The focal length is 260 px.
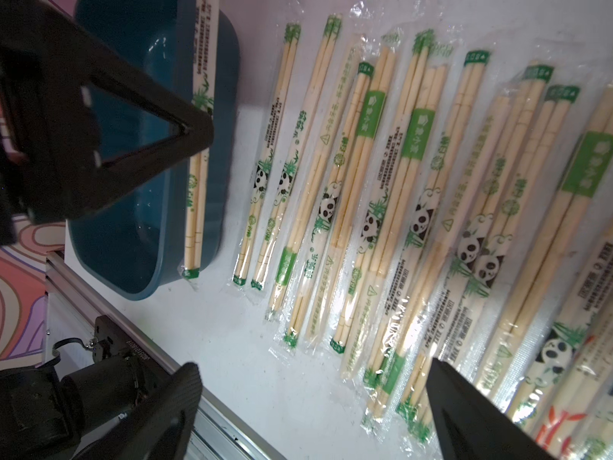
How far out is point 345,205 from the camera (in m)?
0.184

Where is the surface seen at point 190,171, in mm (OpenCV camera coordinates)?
(-71, -34, 164)

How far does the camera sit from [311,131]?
0.196 metres

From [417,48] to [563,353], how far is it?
0.578ft

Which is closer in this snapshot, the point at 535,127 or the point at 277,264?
the point at 535,127

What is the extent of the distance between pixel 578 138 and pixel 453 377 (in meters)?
0.125

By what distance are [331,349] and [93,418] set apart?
285 millimetres

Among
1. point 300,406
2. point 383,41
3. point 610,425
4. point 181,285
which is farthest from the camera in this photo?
point 181,285

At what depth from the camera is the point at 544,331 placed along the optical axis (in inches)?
5.01

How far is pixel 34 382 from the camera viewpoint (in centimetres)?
27.2

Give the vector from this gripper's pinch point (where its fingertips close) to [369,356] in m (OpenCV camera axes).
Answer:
(0.038, 0.032, 0.083)

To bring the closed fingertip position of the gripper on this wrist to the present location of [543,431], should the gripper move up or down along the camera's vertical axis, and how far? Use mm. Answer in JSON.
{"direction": "down", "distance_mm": 48}

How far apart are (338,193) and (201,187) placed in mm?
92

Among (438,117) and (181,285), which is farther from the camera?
(181,285)

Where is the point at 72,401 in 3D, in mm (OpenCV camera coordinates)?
(-244, 168, 284)

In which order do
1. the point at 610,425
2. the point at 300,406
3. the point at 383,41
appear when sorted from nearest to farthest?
the point at 610,425 < the point at 383,41 < the point at 300,406

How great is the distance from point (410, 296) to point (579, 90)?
0.130 m

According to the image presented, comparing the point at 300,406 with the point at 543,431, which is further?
the point at 300,406

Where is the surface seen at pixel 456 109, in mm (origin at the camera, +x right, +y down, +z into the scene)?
(87, -65, 144)

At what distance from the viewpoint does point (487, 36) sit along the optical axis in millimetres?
137

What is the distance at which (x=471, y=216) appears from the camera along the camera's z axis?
0.142 m

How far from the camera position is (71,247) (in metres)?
0.437

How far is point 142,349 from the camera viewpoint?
33.2 centimetres

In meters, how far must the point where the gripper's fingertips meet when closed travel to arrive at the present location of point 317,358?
0.117

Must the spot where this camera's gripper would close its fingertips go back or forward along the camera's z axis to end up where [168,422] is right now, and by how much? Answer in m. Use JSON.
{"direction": "back", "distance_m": 0.026}

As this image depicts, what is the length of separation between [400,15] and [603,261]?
0.169 m

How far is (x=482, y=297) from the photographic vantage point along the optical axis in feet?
0.460
